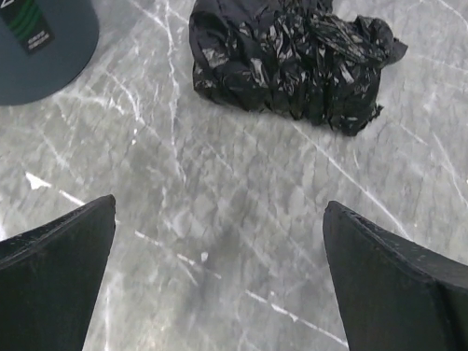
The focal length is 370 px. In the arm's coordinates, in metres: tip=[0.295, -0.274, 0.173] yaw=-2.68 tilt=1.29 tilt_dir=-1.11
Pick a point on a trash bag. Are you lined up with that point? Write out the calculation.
Trash bag: pixel (274, 50)
Where the gripper would land if it went straight down: (227, 264)
Gap right in the image: about 0.037 m
Gap up in the image: about 0.156 m
Image right, in the arm's axes = (cos(yaw), sin(yaw)) = (cos(-2.68), sin(-2.68)) = (-0.895, -0.445)
Image up, in the arm's axes = (-sin(yaw), cos(yaw)) = (0.445, -0.895)
Move = gap right * image right + gap up * image up = 0.037 * (-0.895, -0.445) + 0.156 * (0.445, -0.895) = (0.036, -0.156) m
New position = tip + move = (0.295, -0.274) + (0.036, -0.156) = (0.331, -0.430) m
Length of the move = sqrt(0.036^2 + (-0.156)^2) = 0.160 m
Lined up (within 0.02 m)? 0.160 >= 0.02, so no
